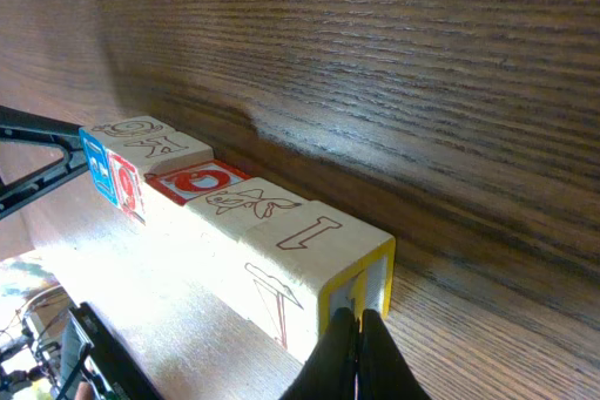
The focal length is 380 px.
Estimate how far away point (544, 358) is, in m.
0.09
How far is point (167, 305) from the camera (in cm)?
26.8
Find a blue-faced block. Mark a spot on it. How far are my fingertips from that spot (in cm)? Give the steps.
Where the fingertips would meet: pixel (353, 327), depth ≈ 9.5 cm
Blue-faced block: pixel (95, 151), depth ≈ 16.1 cm
Ahead = object depth - fingertip depth = 16.1 - 9.5 = 6.6 cm
Right of the fingertips ≈ -11.0 cm
Down from the fingertips ≈ -5.0 cm
Distance = √(ahead² + right² + down²) = √(6.6² + (-11.0)² + (-5.0)²) = 13.8 cm
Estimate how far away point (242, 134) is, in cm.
13.7
